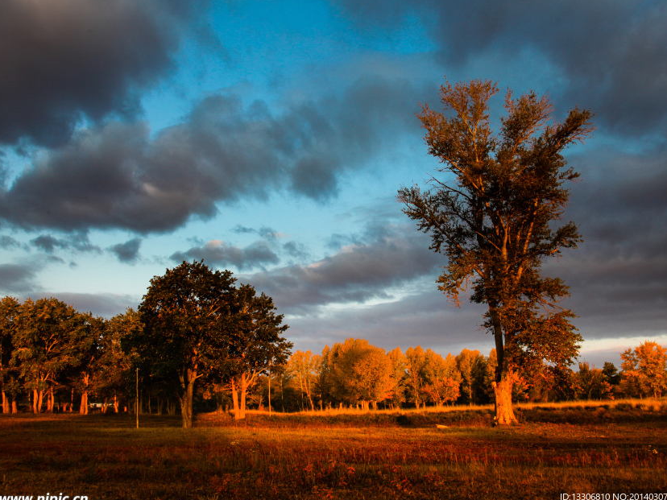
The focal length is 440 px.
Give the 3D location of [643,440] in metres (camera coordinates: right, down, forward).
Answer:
(13.41, 8.23, 19.32)

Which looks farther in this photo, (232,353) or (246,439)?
(232,353)

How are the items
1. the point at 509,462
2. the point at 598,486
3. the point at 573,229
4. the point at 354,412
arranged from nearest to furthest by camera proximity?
the point at 598,486 < the point at 509,462 < the point at 573,229 < the point at 354,412

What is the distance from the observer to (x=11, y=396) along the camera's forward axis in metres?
73.4

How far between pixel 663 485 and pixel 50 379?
3313 inches

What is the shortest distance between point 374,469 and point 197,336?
28433 millimetres

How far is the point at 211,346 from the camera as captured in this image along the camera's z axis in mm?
37829

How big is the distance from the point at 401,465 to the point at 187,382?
30639 millimetres

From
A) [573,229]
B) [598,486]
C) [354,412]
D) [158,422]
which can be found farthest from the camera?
[354,412]

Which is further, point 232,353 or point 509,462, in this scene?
point 232,353

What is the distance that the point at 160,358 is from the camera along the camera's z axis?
37707 mm

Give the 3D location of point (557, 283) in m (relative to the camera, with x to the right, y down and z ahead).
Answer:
(14.52, 2.20, 28.90)

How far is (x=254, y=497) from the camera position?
9.97m

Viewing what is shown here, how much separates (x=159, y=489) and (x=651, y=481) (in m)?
11.5

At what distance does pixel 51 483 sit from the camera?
11.3 meters

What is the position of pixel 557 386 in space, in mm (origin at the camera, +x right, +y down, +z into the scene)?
(14586, 8855, 28952)

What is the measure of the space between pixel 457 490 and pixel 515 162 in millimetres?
24764

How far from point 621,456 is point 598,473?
3995 mm

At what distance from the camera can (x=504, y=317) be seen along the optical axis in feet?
92.0

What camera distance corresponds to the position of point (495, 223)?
31531 millimetres

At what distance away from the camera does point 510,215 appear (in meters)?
31.0

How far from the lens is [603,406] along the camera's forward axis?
1719 inches
